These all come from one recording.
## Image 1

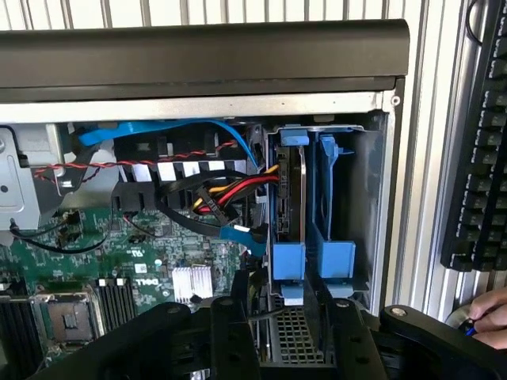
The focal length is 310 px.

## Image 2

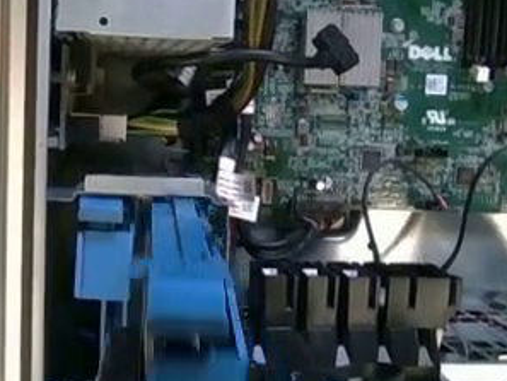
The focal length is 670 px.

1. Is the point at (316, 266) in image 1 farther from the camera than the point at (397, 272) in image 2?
no
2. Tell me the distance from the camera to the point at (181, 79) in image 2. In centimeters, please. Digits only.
37.2
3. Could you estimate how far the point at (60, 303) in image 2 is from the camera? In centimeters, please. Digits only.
27.3
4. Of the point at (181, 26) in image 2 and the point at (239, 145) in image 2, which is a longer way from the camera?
point at (239, 145) in image 2
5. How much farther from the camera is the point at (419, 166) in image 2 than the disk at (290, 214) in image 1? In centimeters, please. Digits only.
21.2
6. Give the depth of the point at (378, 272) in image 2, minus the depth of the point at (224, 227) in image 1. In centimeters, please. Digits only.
18.1
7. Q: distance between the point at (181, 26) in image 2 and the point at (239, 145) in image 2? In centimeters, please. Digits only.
11.5
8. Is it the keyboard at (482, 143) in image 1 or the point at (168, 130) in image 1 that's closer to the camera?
point at (168, 130) in image 1
